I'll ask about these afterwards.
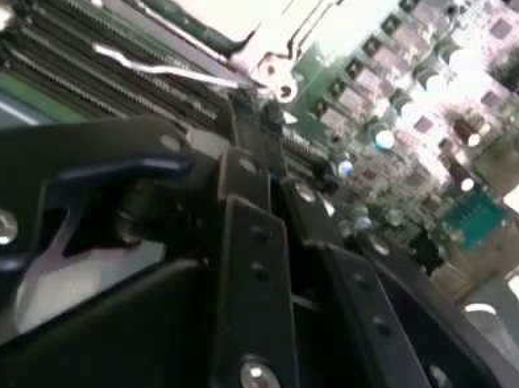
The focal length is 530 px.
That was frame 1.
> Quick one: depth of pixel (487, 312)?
22.7 centimetres.
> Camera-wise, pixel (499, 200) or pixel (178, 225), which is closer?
Pixel (178, 225).
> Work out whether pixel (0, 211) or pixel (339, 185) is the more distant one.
Pixel (339, 185).
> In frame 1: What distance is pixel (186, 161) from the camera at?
11.0 centimetres.
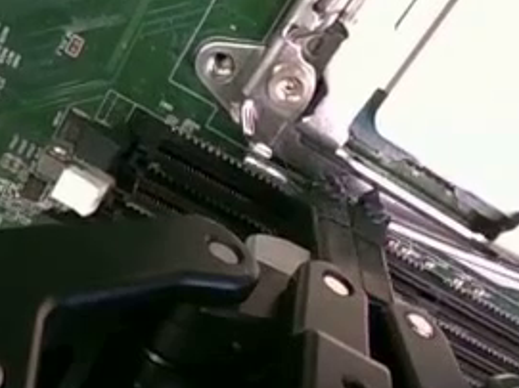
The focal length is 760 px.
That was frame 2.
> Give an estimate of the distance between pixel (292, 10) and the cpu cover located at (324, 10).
0.6 centimetres.
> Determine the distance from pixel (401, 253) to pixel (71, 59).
7.9 centimetres.
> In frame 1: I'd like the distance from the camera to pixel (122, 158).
9.8 centimetres.
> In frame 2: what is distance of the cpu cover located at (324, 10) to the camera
13.7 centimetres.
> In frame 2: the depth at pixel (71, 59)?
14.7 centimetres.
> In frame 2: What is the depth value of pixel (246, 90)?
14.5 centimetres.
